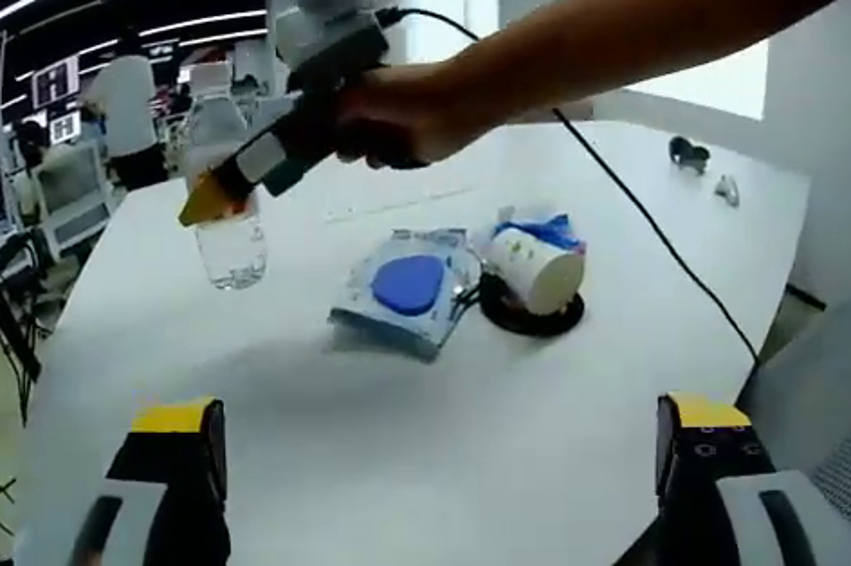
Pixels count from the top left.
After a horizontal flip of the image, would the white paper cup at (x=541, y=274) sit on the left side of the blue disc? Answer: yes
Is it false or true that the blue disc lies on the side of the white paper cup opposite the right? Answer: true
